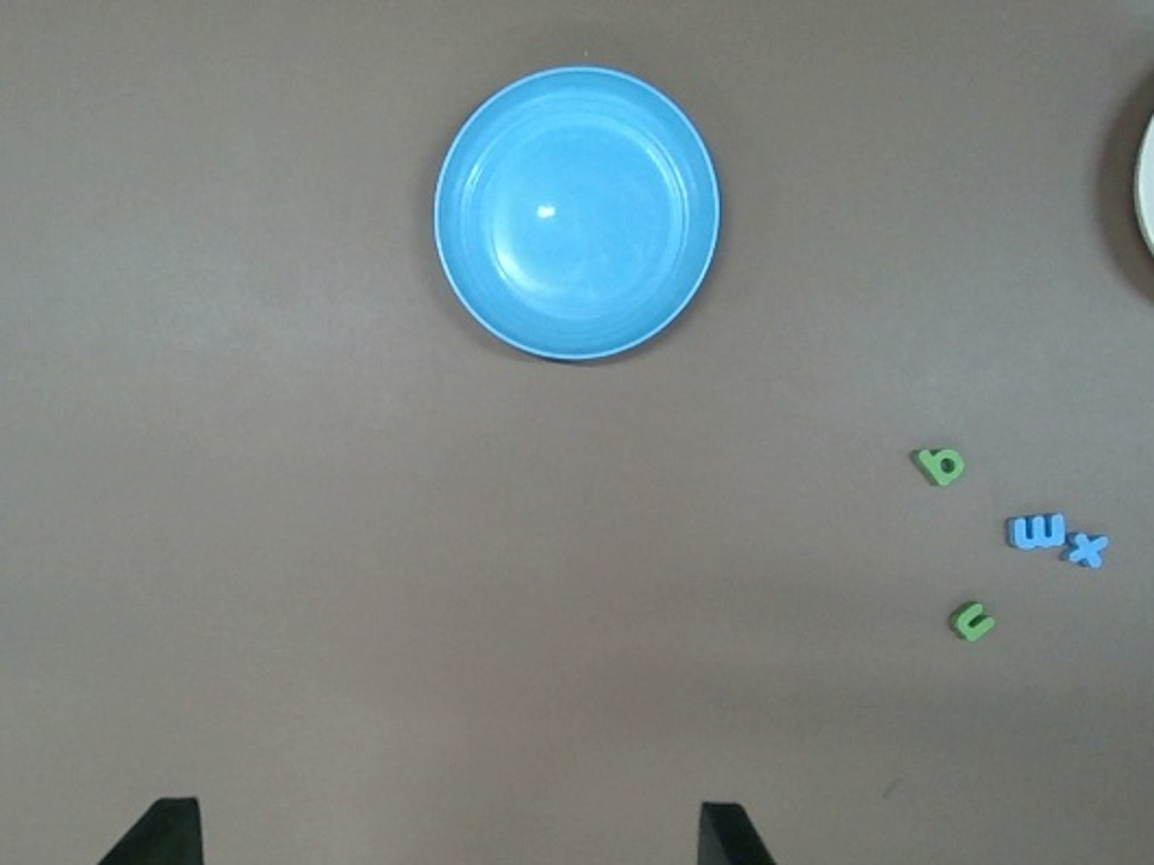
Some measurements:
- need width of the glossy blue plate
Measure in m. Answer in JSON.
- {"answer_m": 0.199}
